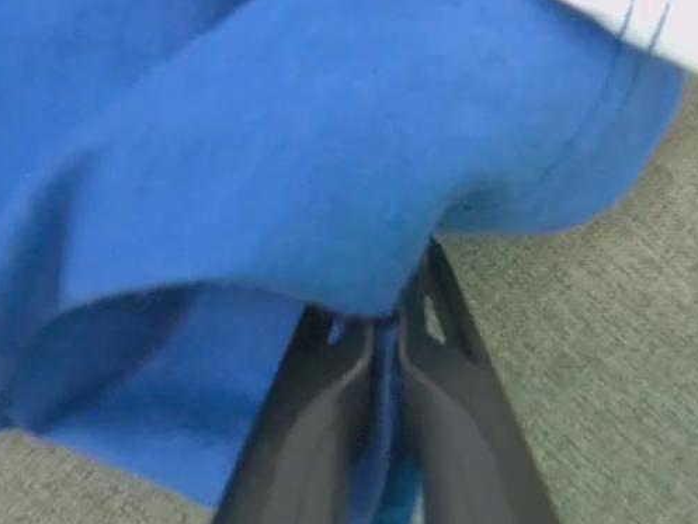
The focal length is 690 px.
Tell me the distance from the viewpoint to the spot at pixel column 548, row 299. 138 mm.
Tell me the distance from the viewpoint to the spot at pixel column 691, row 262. 140 mm.
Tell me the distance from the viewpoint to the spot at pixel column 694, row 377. 138 mm.
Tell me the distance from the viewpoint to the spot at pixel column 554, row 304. 138 mm.
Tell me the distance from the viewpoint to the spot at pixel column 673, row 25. 101 mm.
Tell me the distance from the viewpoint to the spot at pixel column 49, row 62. 114 mm.
